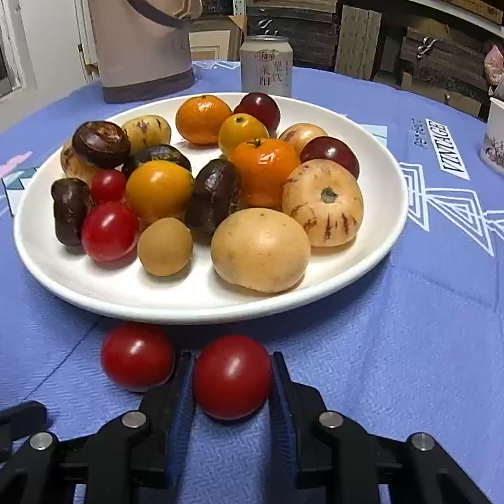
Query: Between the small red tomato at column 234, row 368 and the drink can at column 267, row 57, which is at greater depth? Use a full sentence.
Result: Of the two, the small red tomato at column 234, row 368 and the drink can at column 267, row 57, the farther is the drink can.
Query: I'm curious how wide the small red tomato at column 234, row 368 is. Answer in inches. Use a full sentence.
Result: From the image, the width of the small red tomato at column 234, row 368 is estimated at 1.1 inches.
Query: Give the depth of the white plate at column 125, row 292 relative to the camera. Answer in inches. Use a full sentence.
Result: The picture puts the white plate at column 125, row 292 at a depth of 5.8 inches.
